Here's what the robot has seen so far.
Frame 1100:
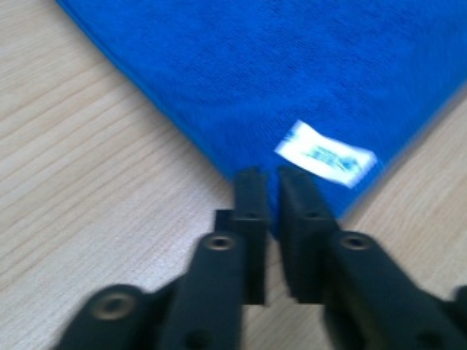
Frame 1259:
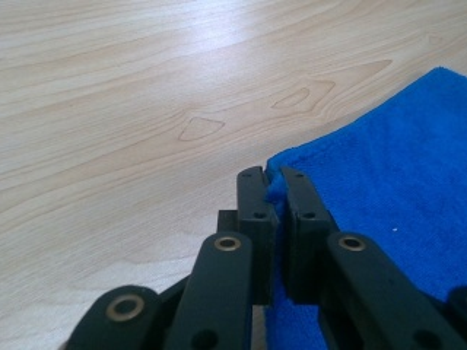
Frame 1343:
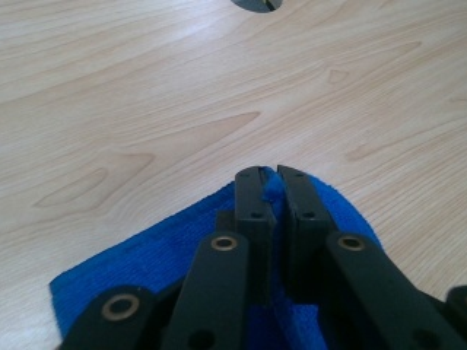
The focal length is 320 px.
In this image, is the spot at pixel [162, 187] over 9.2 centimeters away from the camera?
Yep.
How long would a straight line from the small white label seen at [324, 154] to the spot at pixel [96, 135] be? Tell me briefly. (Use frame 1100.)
Roughly 10.7 centimeters in a straight line.
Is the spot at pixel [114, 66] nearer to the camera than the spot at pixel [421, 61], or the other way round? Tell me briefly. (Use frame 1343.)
Going with the spot at pixel [114, 66].
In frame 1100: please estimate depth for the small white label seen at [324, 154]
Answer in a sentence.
It's 13.3 centimeters away.
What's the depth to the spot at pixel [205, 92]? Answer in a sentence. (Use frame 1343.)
The depth is 20.0 centimeters.
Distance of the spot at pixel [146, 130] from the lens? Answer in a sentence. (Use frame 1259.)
Its depth is about 18.5 centimeters.
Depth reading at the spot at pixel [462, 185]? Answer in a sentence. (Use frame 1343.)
It's roughly 20.9 centimeters from the lens.
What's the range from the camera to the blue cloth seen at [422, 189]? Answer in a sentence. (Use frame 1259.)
The camera is 20.5 centimeters from the blue cloth seen at [422, 189].
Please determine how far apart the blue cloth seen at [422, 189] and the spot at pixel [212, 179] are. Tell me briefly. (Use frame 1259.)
13.8 centimeters or so.
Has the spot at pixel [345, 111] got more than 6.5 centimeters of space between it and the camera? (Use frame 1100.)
Yep.
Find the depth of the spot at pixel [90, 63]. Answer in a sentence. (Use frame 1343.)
It's about 19.3 centimeters away.
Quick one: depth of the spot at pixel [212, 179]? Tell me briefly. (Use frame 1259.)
Depth: 17.7 centimeters.
